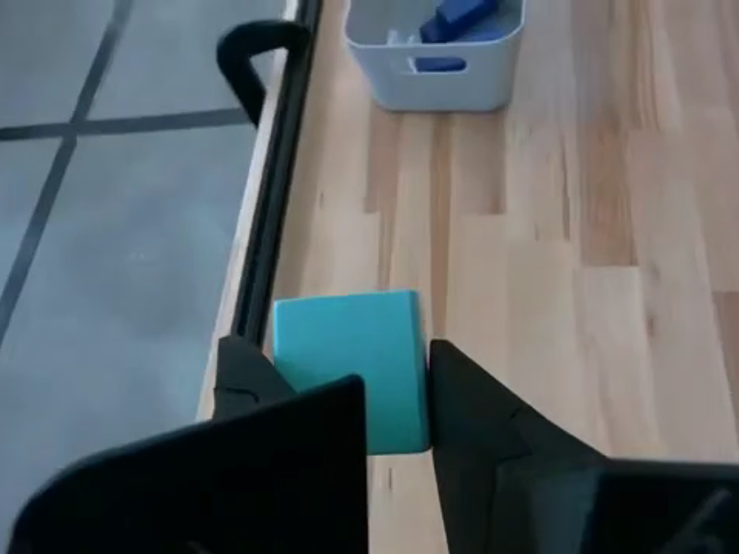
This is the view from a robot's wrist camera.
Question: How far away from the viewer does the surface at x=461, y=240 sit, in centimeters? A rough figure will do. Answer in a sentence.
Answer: Looking through the camera, the surface at x=461, y=240 is about 38cm away.

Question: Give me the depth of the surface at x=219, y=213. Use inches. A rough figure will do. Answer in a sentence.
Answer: Seen from the camera, the surface at x=219, y=213 lies at a depth of 63in.

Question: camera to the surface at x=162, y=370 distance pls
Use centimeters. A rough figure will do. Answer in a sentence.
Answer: Seen from the camera, the surface at x=162, y=370 lies at a depth of 142cm.

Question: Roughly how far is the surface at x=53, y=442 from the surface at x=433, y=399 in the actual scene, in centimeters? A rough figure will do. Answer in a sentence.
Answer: Between the surface at x=53, y=442 and the surface at x=433, y=399, the distance is 165cm.

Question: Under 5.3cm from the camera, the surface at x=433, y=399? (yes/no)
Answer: no

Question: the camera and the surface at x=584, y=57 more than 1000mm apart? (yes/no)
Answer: no

